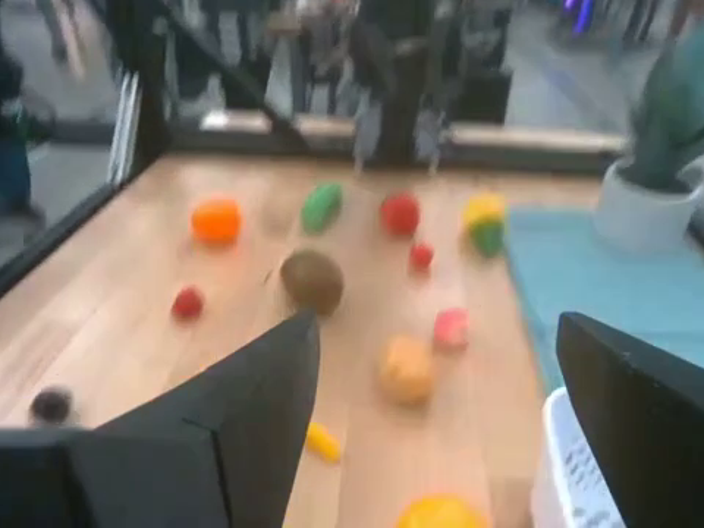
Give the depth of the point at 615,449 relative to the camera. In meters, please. About 0.079 m.
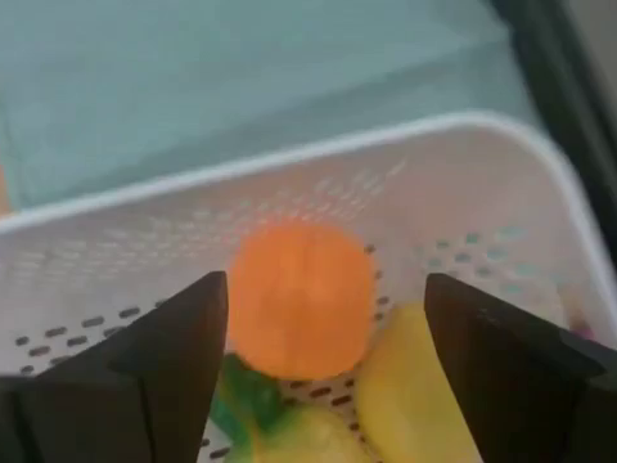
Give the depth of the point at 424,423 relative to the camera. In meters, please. About 0.139 m.
